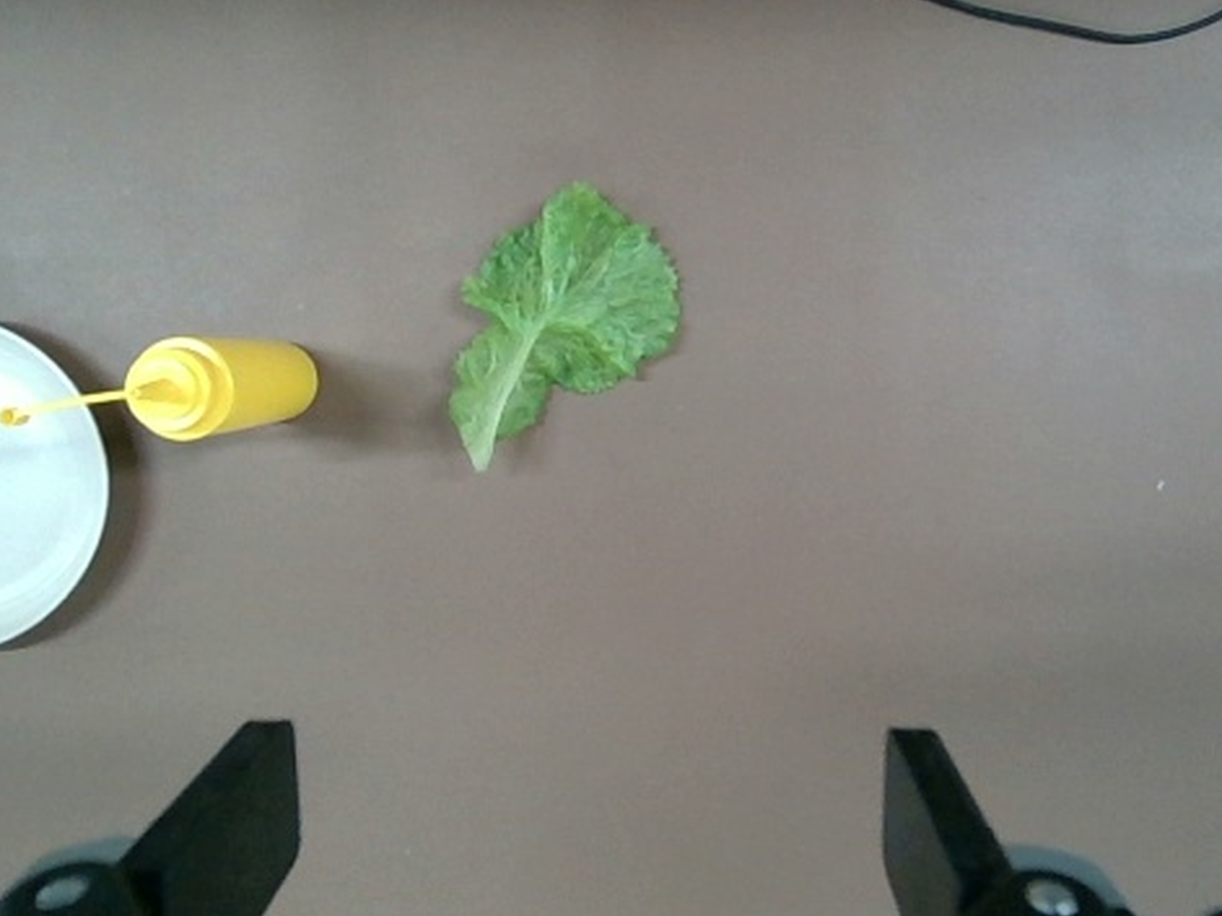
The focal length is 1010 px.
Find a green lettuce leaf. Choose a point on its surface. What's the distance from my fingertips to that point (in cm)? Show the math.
Where the fingertips would meet: pixel (599, 751), depth: about 16.4 cm
Green lettuce leaf: pixel (574, 289), depth: about 58.8 cm
Ahead = object depth - fingertip depth = 58.8 - 16.4 = 42.4 cm
Right of the fingertips: about -4.2 cm
Down from the fingertips: about -11.6 cm
Straight-line distance = sqrt(ahead^2 + right^2 + down^2) = sqrt(42.4^2 + (-4.2)^2 + (-11.6)^2) = 44.2 cm
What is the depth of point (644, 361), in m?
0.609
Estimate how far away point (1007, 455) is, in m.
0.616
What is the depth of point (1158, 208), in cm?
61.5
